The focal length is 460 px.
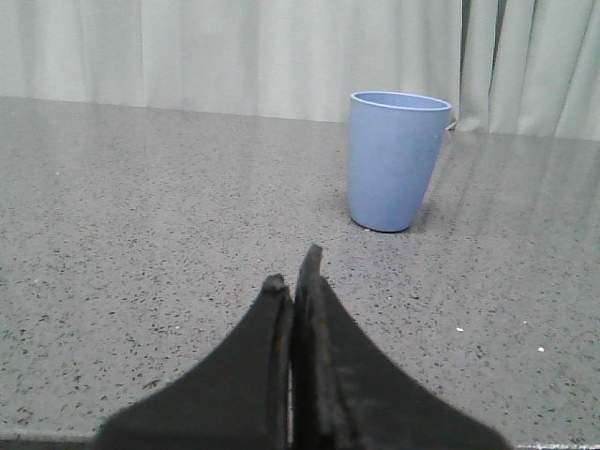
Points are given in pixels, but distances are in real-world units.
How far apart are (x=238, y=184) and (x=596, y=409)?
34.2 cm

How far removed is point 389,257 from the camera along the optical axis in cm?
34.6

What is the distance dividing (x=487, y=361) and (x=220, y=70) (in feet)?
2.056

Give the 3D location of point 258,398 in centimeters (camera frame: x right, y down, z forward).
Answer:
(-0.6, 2.7, 6.4)

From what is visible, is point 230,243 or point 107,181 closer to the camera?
point 230,243

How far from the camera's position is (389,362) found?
0.080m

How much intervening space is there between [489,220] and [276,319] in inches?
14.89

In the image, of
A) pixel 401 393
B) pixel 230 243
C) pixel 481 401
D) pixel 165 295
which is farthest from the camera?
pixel 230 243

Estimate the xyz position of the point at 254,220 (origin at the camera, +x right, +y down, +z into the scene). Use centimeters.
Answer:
(-3.9, 1.4, 38.8)

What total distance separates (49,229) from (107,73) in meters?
0.476

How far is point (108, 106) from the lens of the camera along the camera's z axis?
756 mm

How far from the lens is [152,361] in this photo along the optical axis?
22.5cm

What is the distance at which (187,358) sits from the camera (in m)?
0.228

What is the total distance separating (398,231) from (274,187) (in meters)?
0.141

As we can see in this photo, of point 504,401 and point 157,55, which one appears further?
point 157,55

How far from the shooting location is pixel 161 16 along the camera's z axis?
2.323ft

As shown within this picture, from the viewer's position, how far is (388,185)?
36.2 cm

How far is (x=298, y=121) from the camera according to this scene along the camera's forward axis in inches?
30.25

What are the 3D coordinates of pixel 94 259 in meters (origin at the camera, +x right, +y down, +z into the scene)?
(-0.138, 0.037, 0.309)

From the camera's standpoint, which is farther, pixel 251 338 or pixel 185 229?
pixel 185 229

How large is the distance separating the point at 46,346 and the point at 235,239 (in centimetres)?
15.0

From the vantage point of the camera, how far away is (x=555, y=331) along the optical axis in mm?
274

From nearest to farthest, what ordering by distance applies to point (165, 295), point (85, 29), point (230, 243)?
point (165, 295) → point (230, 243) → point (85, 29)
